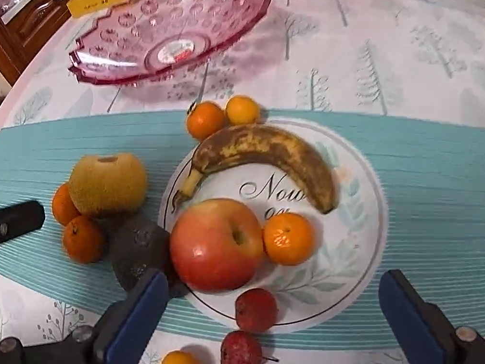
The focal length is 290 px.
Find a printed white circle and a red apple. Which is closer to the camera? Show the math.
Printed white circle: pixel (174, 51), depth ~ 36.6 cm
Red apple: pixel (217, 247), depth ~ 18.4 cm
Compare the depths: 18.4 < 36.6
Closer: red apple
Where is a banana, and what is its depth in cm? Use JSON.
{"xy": [238, 145], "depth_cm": 25.5}
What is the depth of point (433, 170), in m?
0.263
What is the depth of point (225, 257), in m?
0.185
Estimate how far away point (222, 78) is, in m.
0.335
